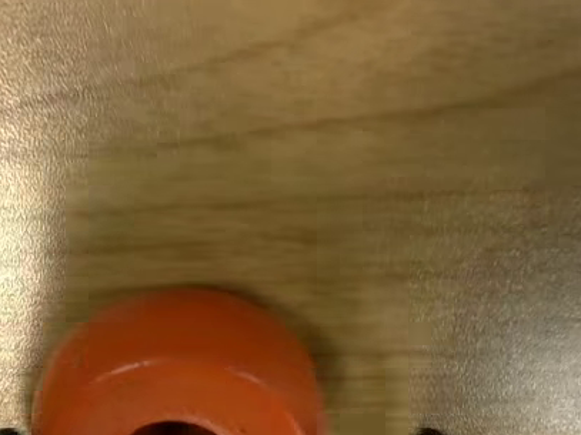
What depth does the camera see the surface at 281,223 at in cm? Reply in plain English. 8.3 cm from the camera.
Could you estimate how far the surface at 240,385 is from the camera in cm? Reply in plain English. Roughly 6.9 cm from the viewpoint.
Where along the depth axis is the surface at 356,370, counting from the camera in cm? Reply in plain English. Estimated at 9.4 cm.
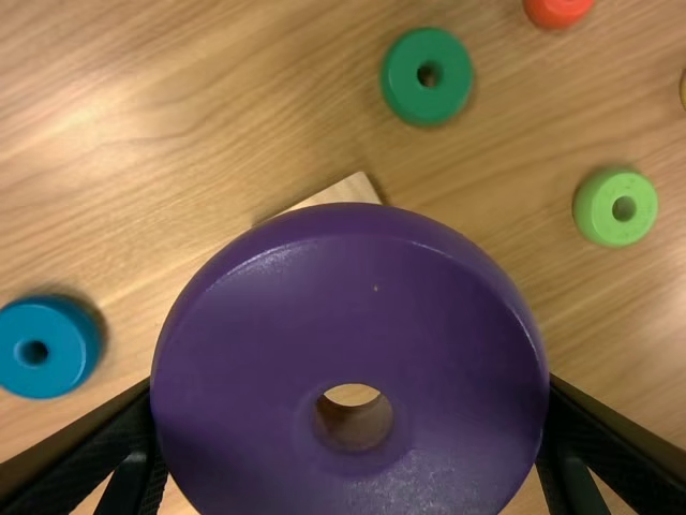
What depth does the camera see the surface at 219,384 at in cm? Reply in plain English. 7.3 cm from the camera.
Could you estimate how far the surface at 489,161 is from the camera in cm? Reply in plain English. Roughly 28.6 cm from the viewpoint.
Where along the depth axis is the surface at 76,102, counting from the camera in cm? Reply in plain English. Estimated at 25.7 cm.
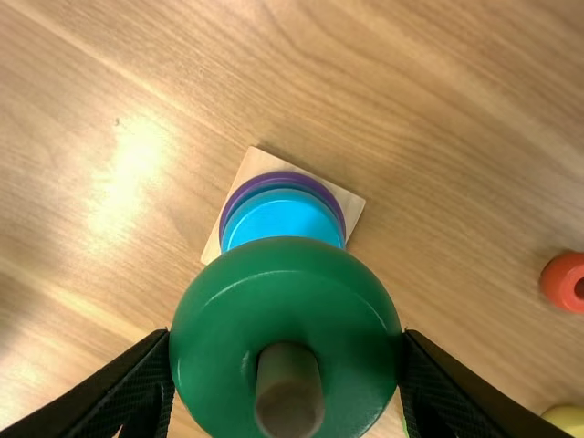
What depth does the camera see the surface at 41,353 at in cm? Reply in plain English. 26.8 cm from the camera.
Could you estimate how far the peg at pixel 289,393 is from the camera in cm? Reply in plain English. Roughly 6.7 cm from the viewpoint.
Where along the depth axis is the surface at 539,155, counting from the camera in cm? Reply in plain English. Estimated at 24.3 cm.
